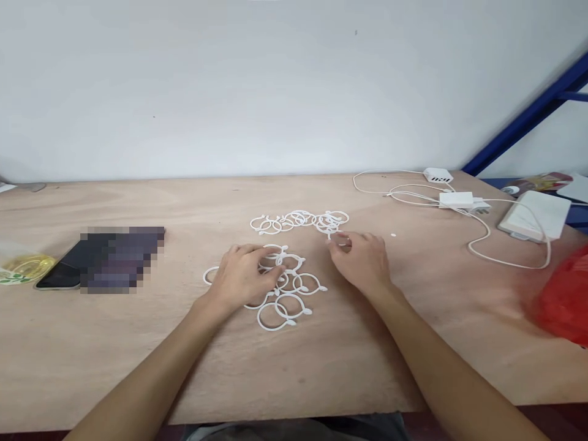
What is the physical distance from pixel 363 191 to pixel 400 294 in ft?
1.19

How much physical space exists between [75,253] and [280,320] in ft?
1.35

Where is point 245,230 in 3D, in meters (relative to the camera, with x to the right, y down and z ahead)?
(-0.104, 0.028, 0.394)

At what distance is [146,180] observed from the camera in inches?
20.14

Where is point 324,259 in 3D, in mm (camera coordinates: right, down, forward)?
(54, 94, 365)

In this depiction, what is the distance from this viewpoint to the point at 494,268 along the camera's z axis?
1.291ft

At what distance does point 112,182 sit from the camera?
1.581 ft

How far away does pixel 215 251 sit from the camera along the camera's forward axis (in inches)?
13.61

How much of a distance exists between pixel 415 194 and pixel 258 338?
56.7 centimetres

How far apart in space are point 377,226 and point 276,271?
27.9 centimetres

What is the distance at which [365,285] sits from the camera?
0.28 m

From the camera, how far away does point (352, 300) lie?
0.31 metres

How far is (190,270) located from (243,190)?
1.001 feet

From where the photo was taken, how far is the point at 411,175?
2.131 feet

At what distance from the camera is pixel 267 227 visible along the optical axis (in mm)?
402

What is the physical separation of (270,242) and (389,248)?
231mm

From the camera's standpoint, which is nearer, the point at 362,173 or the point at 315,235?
the point at 315,235

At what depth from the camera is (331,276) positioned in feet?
1.11

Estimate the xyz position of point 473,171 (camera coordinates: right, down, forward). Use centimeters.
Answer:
(55.1, -20.4, 68.7)
